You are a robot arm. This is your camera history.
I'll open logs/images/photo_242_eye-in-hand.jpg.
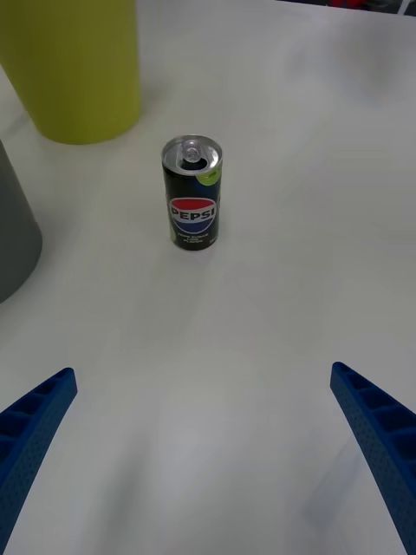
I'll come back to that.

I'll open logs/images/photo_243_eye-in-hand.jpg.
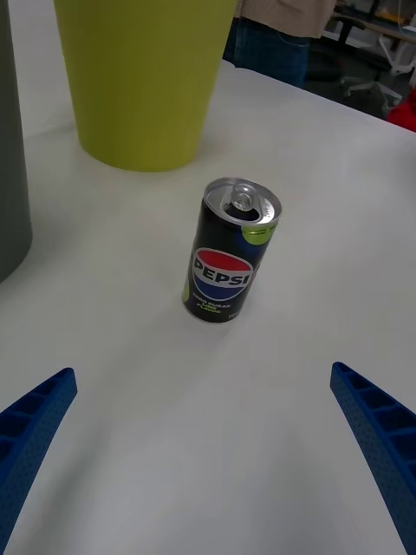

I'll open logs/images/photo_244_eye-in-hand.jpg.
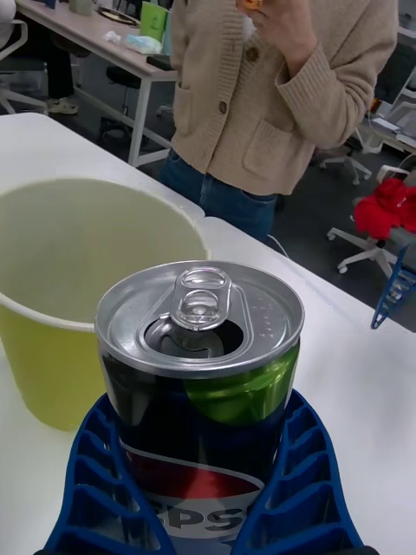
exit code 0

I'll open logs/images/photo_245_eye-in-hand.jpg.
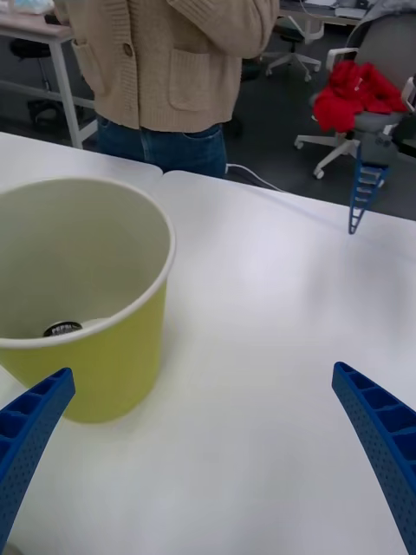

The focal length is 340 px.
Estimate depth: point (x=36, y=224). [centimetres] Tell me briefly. Along the camera's viewing axis, point (x=36, y=224) is 37.4 centimetres out.
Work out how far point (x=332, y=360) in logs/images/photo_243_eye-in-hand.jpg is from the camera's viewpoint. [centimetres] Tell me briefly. Point (x=332, y=360) in logs/images/photo_243_eye-in-hand.jpg sits 27.7 centimetres from the camera.
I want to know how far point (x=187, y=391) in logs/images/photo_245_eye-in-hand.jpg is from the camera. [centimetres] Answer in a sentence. Point (x=187, y=391) in logs/images/photo_245_eye-in-hand.jpg lies at roughly 44.6 centimetres from the camera.
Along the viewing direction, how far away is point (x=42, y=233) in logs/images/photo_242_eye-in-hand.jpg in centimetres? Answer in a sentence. The range from the camera to point (x=42, y=233) in logs/images/photo_242_eye-in-hand.jpg is 37.3 centimetres.
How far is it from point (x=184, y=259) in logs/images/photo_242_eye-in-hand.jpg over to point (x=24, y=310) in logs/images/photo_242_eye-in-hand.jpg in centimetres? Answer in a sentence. Point (x=184, y=259) in logs/images/photo_242_eye-in-hand.jpg and point (x=24, y=310) in logs/images/photo_242_eye-in-hand.jpg are 16.1 centimetres apart.
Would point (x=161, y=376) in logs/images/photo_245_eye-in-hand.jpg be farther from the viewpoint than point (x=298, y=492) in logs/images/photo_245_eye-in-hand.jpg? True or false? True
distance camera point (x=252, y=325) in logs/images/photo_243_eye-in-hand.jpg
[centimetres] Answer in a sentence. Measured from the camera, point (x=252, y=325) in logs/images/photo_243_eye-in-hand.jpg is 28.6 centimetres away.
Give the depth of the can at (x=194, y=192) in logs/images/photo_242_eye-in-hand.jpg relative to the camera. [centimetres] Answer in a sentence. Judging by eye, the can at (x=194, y=192) in logs/images/photo_242_eye-in-hand.jpg is 29.0 centimetres from the camera.
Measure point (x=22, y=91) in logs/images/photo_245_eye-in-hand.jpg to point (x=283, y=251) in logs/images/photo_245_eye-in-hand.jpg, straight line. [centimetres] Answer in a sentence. The 3D distance between point (x=22, y=91) in logs/images/photo_245_eye-in-hand.jpg and point (x=283, y=251) in logs/images/photo_245_eye-in-hand.jpg comes to 308.9 centimetres.
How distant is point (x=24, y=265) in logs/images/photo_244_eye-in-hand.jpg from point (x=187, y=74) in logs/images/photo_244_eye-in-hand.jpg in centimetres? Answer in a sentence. The direct distance between point (x=187, y=74) in logs/images/photo_244_eye-in-hand.jpg and point (x=24, y=265) in logs/images/photo_244_eye-in-hand.jpg works out to 59.0 centimetres.
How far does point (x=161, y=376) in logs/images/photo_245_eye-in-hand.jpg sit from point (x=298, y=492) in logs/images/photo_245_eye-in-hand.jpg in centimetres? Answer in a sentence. The vector from point (x=298, y=492) in logs/images/photo_245_eye-in-hand.jpg to point (x=161, y=376) in logs/images/photo_245_eye-in-hand.jpg has a length of 21.1 centimetres.
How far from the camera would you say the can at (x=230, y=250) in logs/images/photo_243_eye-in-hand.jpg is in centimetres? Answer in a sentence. The range from the camera to the can at (x=230, y=250) in logs/images/photo_243_eye-in-hand.jpg is 21.9 centimetres.
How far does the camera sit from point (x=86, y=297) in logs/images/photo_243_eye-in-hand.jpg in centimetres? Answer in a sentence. Measured from the camera, point (x=86, y=297) in logs/images/photo_243_eye-in-hand.jpg is 27.3 centimetres away.
